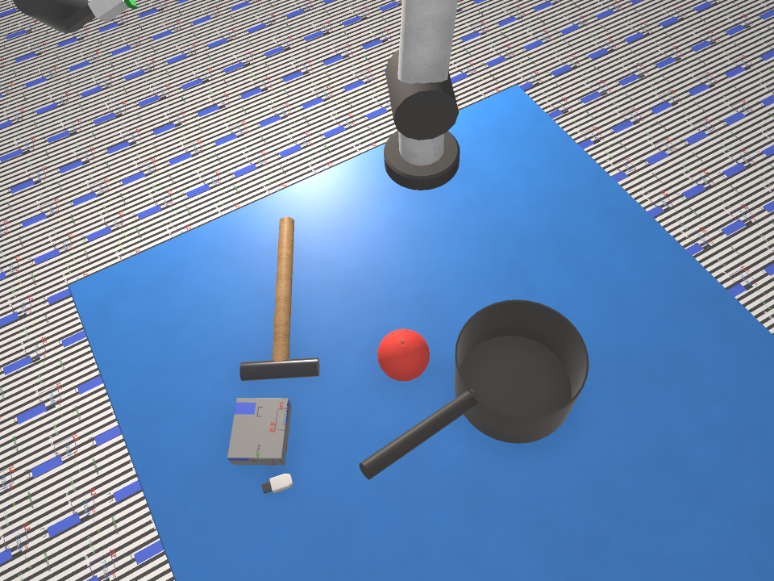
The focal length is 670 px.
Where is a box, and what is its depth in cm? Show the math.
Location: (260, 431)
Endpoints: (255, 464), (263, 398)
Span in the image = √((263 - 255)² + (464 - 398)²) = 66 px
Actual span ≈ 8.9 cm
Distance from the camera = focal length × actual span / span in the image = 670 × 8.9 / 66 = 90.3 cm
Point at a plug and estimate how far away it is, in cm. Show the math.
Location: (277, 483)
Endpoints: (263, 488), (291, 479)
Span in the image = √((291 - 263)² + (488 - 479)²) = 29 px
Actual span ≈ 3.9 cm
Distance from the camera = focal length × actual span / span in the image = 670 × 3.9 / 29 = 90.1 cm
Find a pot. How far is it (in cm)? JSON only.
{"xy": [507, 376], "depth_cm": 95.1}
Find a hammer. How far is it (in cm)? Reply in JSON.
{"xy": [281, 321], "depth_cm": 99.3}
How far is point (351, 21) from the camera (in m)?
2.472
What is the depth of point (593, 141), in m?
2.094
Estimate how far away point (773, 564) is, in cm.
80.8
